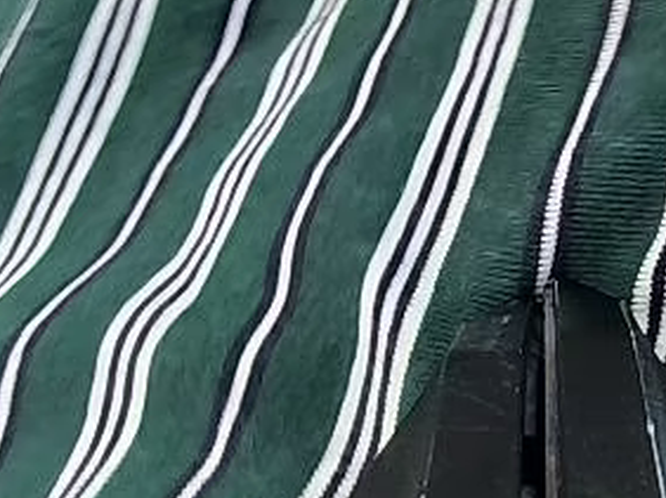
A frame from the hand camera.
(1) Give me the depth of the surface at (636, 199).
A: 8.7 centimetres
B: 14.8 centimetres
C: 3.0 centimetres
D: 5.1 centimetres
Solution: A
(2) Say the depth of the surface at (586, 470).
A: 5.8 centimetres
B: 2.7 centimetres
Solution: A
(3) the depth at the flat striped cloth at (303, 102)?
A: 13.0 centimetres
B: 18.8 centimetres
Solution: A
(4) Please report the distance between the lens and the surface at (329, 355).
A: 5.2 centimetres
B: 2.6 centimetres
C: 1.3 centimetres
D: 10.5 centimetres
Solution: D
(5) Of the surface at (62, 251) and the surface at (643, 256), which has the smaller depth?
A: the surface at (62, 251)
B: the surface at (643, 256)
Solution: B
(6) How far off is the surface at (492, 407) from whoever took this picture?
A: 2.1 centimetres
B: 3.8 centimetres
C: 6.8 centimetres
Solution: C
